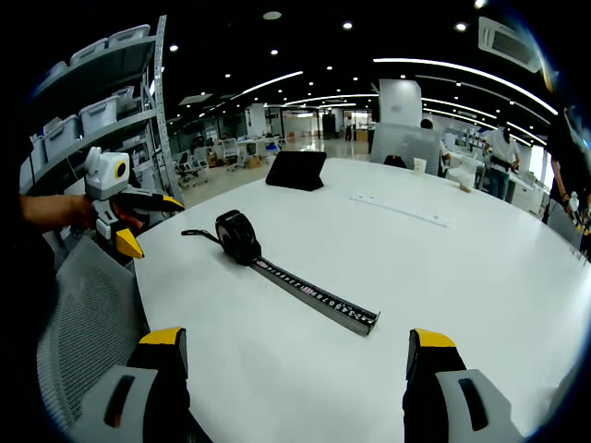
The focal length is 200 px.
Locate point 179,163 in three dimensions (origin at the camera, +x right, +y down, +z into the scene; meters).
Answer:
(-2.450, -1.481, 3.365)

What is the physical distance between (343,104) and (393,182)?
17.508ft

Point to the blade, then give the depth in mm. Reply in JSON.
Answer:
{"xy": [314, 295], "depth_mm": 251}

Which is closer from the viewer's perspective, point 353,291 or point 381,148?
point 353,291

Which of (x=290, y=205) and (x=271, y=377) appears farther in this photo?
(x=290, y=205)

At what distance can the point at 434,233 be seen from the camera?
36.7 cm

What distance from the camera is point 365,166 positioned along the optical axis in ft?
2.93

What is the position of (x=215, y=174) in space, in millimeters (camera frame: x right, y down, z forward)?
(-1792, -1318, 3907)

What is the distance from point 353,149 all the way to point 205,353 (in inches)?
192.70

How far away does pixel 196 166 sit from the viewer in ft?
11.37

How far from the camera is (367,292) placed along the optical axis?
257mm

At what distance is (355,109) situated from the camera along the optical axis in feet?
14.99

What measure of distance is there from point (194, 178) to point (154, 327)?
4.17 meters

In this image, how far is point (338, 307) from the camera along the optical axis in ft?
0.75

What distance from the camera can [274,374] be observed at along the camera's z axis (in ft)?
0.55

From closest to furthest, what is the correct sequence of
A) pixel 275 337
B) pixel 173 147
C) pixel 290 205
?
pixel 275 337 → pixel 290 205 → pixel 173 147

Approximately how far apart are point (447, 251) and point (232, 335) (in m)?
0.41

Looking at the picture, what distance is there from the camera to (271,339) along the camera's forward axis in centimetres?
20.7
